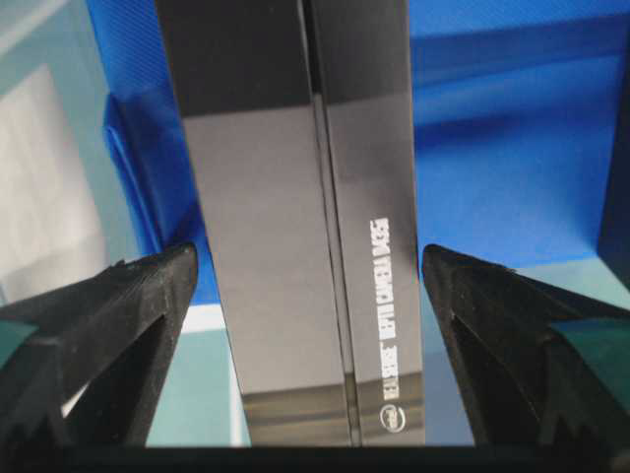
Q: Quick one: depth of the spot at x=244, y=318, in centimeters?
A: 17 cm.
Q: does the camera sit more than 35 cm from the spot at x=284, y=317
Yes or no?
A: No.
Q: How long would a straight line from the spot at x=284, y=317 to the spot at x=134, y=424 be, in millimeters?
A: 54 mm.
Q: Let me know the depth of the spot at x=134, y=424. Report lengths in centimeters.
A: 13 cm.
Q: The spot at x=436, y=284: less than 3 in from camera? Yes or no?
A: No.
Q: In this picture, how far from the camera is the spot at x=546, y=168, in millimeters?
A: 259 mm.
